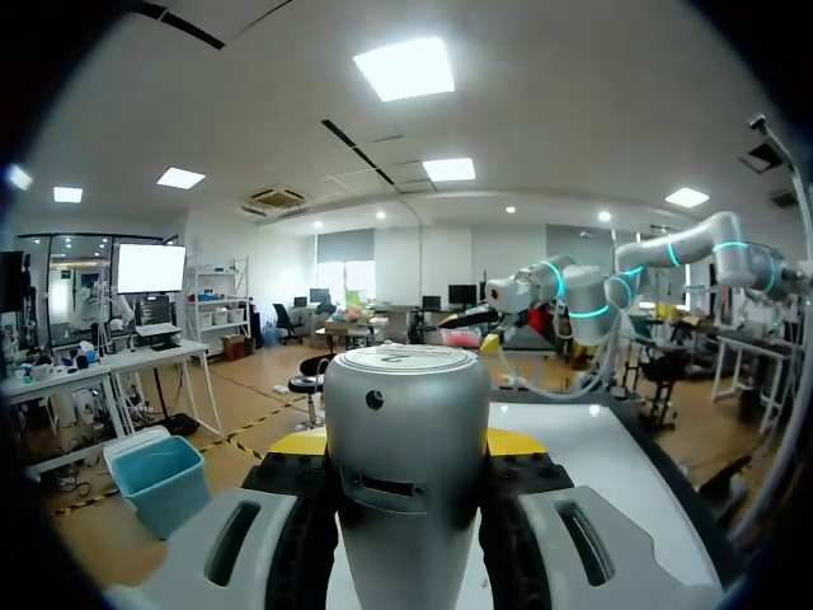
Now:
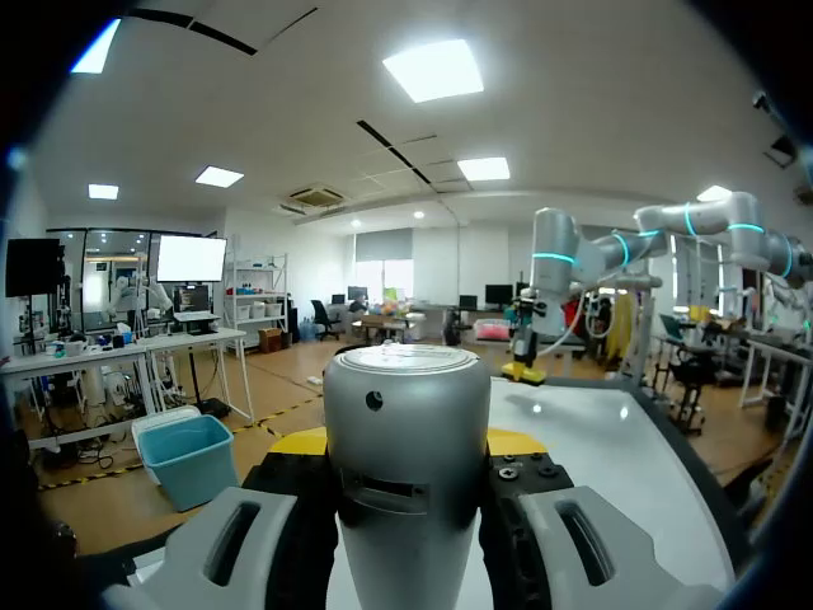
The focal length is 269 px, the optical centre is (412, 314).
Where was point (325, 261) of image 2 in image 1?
[287, 263]
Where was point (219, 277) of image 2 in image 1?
[179, 286]
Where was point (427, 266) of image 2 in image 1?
[389, 266]
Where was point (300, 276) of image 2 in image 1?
[261, 279]
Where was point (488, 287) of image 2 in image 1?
[451, 287]
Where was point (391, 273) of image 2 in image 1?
[353, 275]
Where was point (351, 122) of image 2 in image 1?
[315, 121]
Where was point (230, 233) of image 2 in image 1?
[191, 236]
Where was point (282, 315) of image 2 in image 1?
[245, 321]
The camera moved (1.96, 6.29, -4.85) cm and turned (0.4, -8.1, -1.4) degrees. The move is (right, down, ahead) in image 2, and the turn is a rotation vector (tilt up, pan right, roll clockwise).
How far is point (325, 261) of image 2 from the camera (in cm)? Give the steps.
Same point in image 1: (287, 263)
Lens distortion: too large to triangulate
Depth by eye: about 592.2 cm
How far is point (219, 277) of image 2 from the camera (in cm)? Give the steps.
Same point in image 1: (179, 286)
Lens distortion: too large to triangulate
Depth by eye: about 178.7 cm
